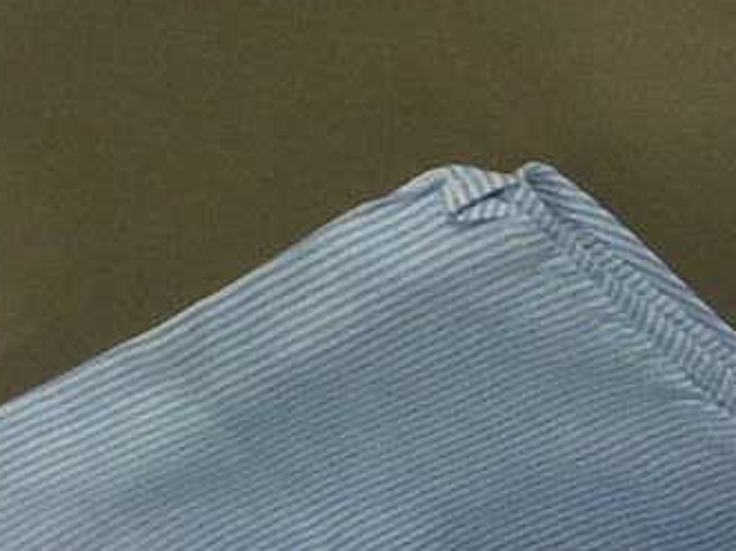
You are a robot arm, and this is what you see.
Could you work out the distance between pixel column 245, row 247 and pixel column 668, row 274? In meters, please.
Approximately 0.098 m.
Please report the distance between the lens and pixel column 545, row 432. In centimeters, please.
It's about 23.7 cm away.
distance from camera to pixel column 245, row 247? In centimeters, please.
That's 24.5 cm.
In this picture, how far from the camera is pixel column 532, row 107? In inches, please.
Maybe 8.9 in.
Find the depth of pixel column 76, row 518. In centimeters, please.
I'd say 25.9 cm.
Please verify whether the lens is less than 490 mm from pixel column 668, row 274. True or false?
True
